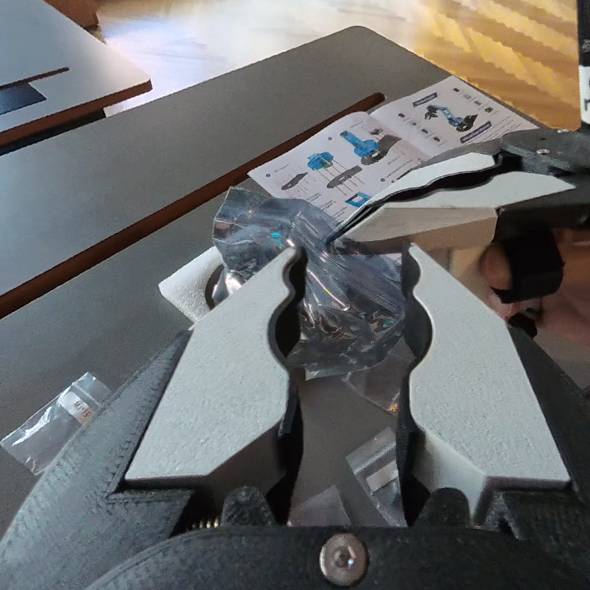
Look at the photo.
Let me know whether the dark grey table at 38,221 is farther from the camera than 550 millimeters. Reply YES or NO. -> NO.
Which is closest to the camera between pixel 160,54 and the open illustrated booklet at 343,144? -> Of pixel 160,54 and the open illustrated booklet at 343,144, nearest the camera position is the open illustrated booklet at 343,144.
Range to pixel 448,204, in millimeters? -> From the viewpoint of this photo, pixel 448,204 is 145 millimeters away.
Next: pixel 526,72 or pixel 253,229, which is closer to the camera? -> Of the two, pixel 526,72 and pixel 253,229, the one nearest the camera is pixel 253,229.
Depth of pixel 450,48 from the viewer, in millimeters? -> The image puts pixel 450,48 at a depth of 2922 millimeters.
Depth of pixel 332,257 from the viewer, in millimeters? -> The z-distance from the camera to pixel 332,257 is 156 millimeters.
